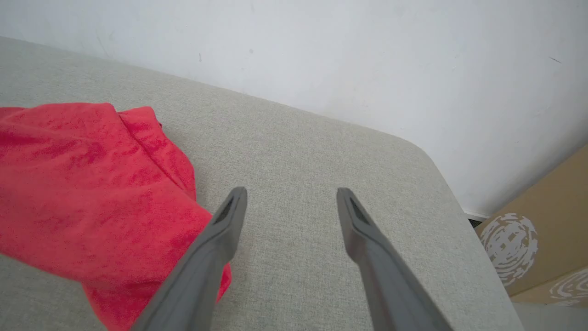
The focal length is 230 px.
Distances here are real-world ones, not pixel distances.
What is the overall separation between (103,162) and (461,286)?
1.251 ft

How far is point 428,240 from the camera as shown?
285mm

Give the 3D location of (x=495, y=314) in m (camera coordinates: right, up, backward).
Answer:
(0.226, -0.165, -0.239)

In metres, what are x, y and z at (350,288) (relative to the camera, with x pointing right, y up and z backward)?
(0.056, -0.118, -0.217)

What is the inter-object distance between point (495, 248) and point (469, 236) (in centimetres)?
55.0

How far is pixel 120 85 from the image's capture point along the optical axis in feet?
1.157

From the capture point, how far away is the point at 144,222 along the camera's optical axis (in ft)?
0.516

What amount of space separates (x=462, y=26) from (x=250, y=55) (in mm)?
466

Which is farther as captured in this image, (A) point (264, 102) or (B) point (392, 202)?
(A) point (264, 102)

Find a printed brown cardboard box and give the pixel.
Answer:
(551, 207)

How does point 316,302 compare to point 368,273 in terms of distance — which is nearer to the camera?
point 368,273

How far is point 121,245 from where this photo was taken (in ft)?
0.478

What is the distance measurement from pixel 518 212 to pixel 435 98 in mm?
447

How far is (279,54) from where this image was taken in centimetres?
53.8

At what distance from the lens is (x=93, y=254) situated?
0.461ft

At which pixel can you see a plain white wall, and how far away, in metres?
(321, 55), 0.529 metres

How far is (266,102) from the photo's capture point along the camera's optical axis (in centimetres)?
44.9

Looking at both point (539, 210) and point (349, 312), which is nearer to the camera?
point (349, 312)

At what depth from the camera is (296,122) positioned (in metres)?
0.413
